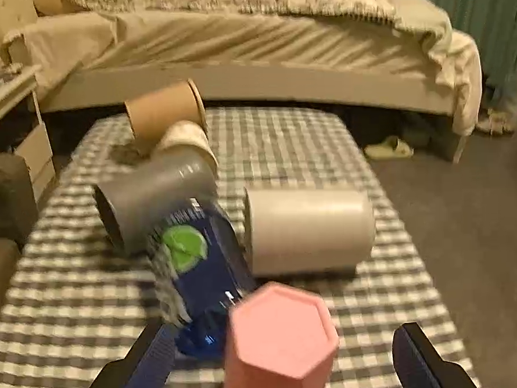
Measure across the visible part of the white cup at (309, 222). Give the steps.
Physical span ≈ 7.0 cm
Opposite edges: (309, 187), (311, 274)
Span in the image = √((311 - 309)² + (274 - 187)²) = 87 px
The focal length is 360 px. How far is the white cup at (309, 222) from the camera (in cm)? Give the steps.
Depth = focal length · physical span / span in the image = 360 · 7.0 / 87 = 29.0 cm
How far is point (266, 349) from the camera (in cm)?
15.3
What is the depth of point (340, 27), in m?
1.124
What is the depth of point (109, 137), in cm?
45.7
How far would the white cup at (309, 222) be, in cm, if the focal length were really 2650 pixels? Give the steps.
Depth = focal length · physical span / span in the image = 2650 · 7.0 / 87 = 213.2 cm
